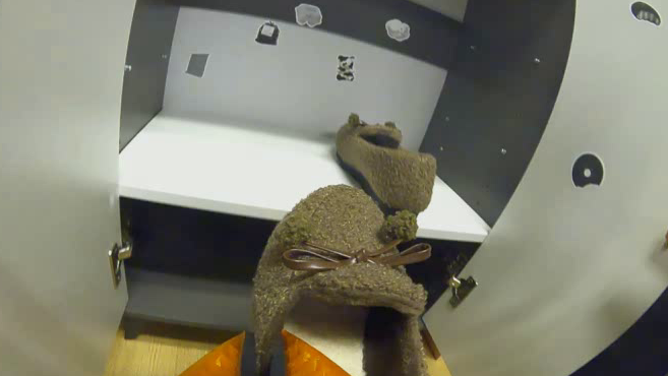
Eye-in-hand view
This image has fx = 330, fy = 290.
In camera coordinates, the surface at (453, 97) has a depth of 60.1 cm.
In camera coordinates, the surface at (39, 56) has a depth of 10.0 cm.
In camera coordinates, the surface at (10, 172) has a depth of 10.2 cm.
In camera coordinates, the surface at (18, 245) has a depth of 11.5 cm.
